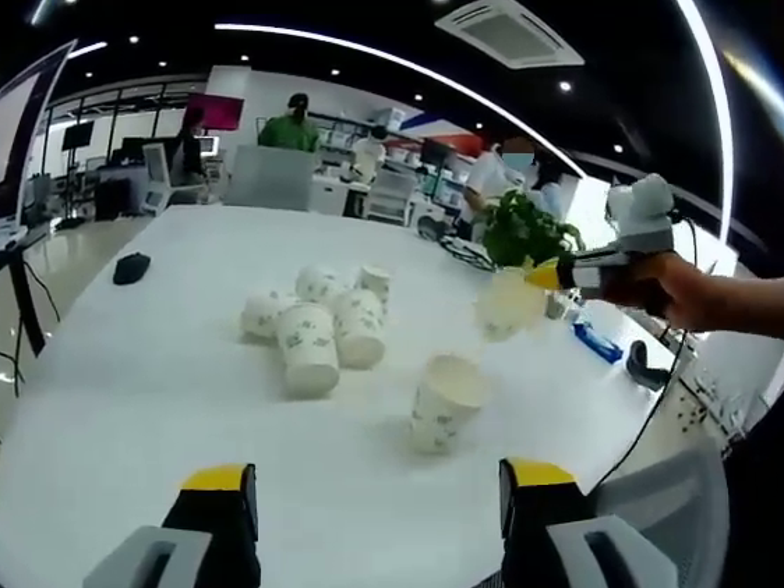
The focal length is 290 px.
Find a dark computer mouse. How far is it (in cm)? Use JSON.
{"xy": [133, 266], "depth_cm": 38.4}
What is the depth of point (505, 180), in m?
1.49
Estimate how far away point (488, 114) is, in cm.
438.4
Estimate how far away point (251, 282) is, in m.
0.49
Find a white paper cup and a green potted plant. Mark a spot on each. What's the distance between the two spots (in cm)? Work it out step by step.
White paper cup: at (306, 336), depth ≈ 30.2 cm
Green potted plant: at (523, 237), depth ≈ 70.8 cm
Offset in the image plane ≈ 53.9 cm
Depth offset = 70.8 - 30.2 = 40.6 cm
Straight-line distance = √(offset in the image plane² + depth offset²) = √(53.9² + 40.6²) = 67.5 cm
